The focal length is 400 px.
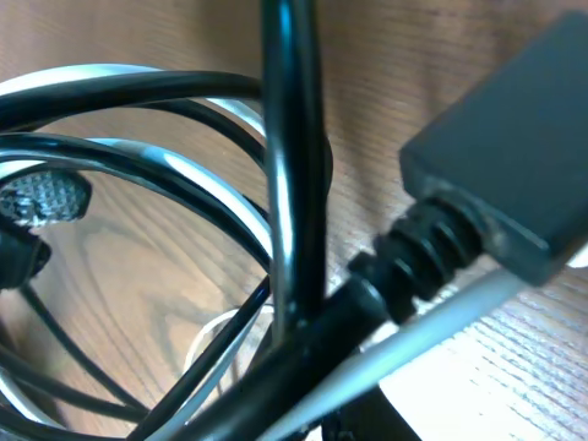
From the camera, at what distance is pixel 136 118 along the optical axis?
26.9 cm

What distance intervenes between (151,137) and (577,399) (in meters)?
0.254

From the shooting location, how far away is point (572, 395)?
5.03 inches

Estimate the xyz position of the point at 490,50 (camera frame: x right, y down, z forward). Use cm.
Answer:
(7.1, -6.1, 14.2)

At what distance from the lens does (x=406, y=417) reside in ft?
0.525

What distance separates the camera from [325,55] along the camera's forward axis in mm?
183

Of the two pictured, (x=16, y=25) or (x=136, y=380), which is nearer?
(x=136, y=380)

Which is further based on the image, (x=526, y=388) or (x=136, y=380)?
(x=136, y=380)

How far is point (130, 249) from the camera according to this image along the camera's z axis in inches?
10.72

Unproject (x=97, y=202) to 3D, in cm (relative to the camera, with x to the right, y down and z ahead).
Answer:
(-14.7, -1.3, 29.8)

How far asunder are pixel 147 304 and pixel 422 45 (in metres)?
0.219

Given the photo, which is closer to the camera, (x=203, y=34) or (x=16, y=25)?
(x=203, y=34)

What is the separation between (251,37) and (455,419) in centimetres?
19.9

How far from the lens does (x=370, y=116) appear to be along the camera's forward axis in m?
0.169

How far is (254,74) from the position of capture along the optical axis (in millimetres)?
206

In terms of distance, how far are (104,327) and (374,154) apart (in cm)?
23.8

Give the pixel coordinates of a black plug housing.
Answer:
[546, 136]

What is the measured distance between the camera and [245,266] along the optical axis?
8.30 inches
